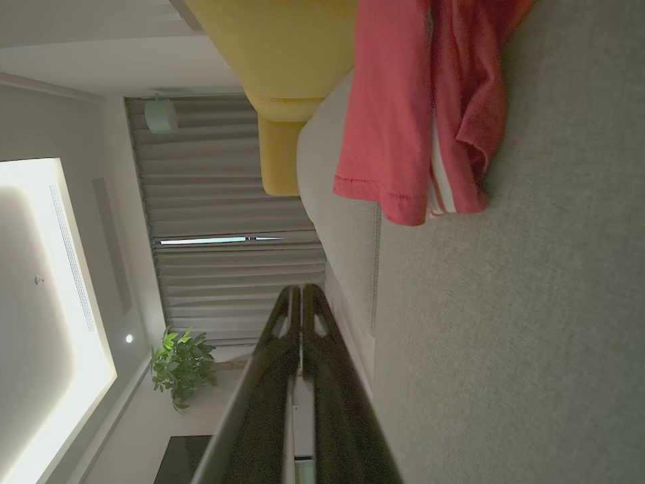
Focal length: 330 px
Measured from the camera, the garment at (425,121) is 18.1 cm away.
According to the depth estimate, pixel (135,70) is 220.7 cm from the camera.
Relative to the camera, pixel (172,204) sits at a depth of 361.7 cm.
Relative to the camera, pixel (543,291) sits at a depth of 14.9 cm.
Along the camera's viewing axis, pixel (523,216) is 16.2 cm out.
